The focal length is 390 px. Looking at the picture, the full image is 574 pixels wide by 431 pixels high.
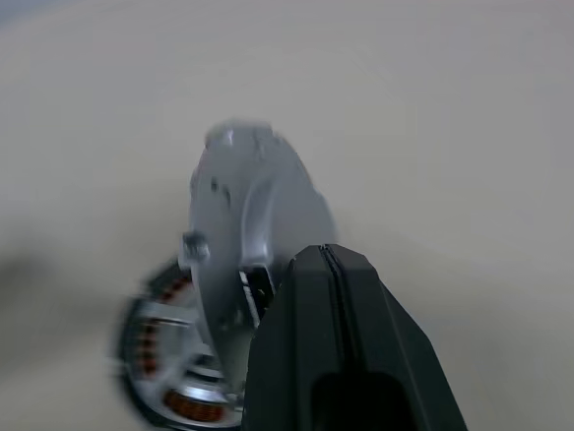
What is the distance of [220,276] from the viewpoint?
0.282 ft

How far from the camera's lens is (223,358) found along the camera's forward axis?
0.278 ft

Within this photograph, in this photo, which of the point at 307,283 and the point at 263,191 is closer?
the point at 307,283

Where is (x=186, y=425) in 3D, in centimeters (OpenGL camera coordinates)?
(-3.7, -7.9, -14.3)

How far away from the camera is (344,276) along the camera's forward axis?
0.240 feet

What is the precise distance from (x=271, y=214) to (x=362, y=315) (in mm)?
42

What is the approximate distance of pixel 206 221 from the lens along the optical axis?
0.09 metres

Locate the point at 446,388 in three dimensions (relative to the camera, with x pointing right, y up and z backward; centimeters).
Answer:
(2.4, -2.6, -5.9)

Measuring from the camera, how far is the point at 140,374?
0.497ft

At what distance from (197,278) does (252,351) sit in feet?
0.08

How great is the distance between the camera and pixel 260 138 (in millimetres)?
105

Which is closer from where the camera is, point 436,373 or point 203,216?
point 436,373

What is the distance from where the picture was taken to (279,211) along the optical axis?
10.4 centimetres

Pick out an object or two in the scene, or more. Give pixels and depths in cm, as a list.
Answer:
- lid [253, 211]: 9.7 cm

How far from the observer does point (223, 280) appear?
0.286 ft

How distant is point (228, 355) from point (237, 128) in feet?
0.18
